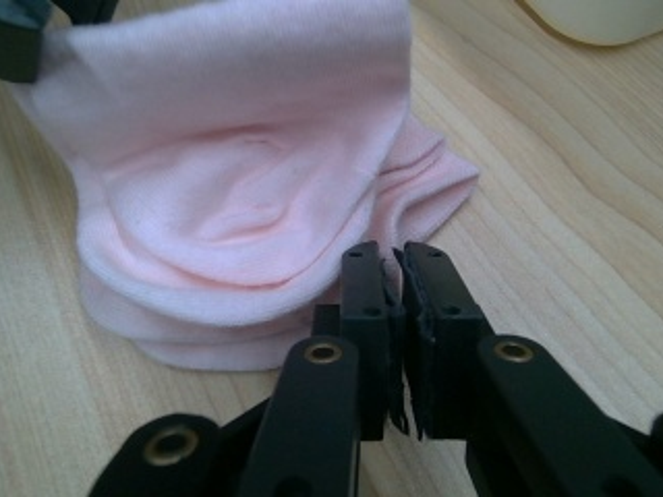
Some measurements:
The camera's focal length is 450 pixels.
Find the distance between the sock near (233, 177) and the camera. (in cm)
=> I'd say 9.8 centimeters.
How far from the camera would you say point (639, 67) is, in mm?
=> I'd estimate 159 millimeters.
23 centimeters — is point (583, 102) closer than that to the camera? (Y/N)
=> Y
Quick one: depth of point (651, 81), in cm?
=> Somewhere near 15.6 centimeters.
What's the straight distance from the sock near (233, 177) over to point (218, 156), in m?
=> Somewhere around 0.005 meters.
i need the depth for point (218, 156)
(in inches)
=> Roughly 3.9 inches from the viewpoint.
